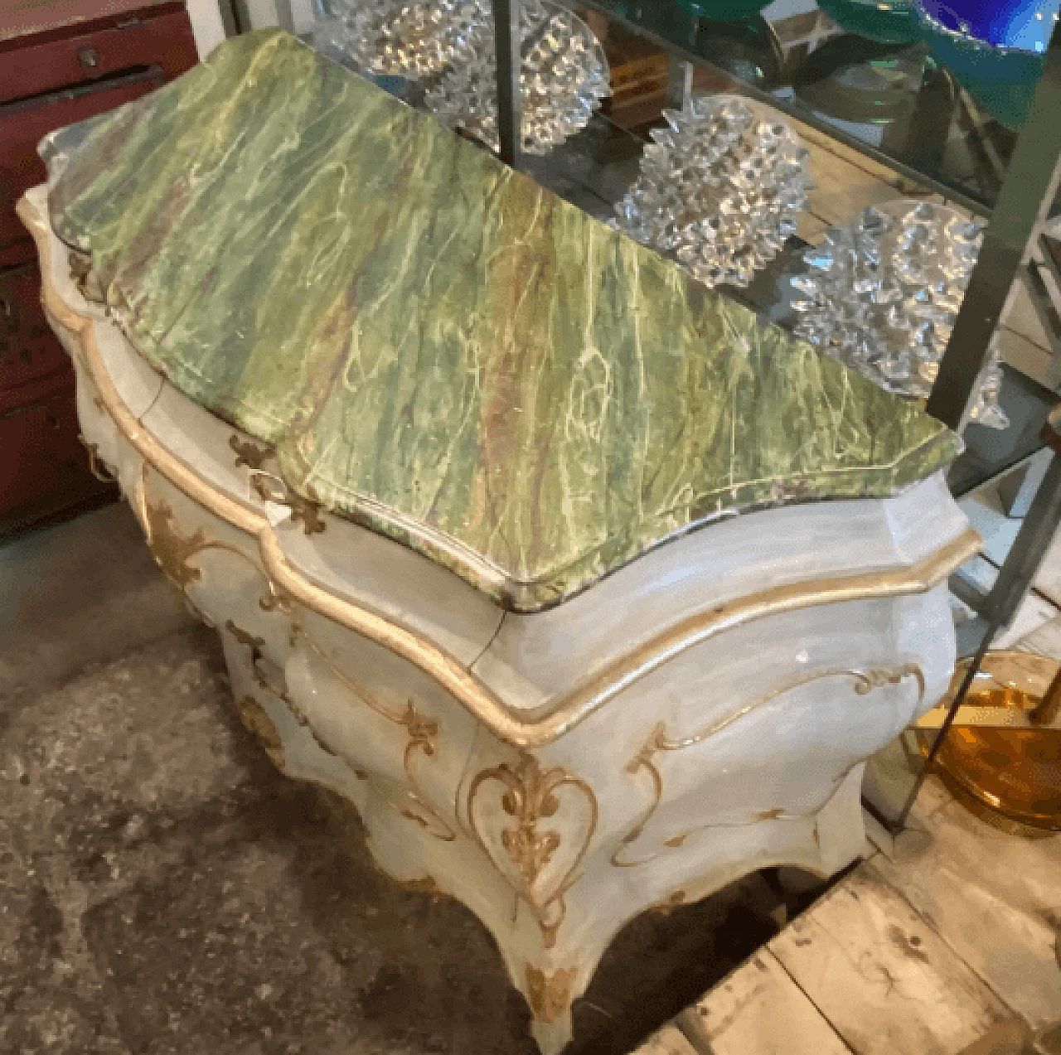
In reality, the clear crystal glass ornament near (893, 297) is 1.0 feet wide.
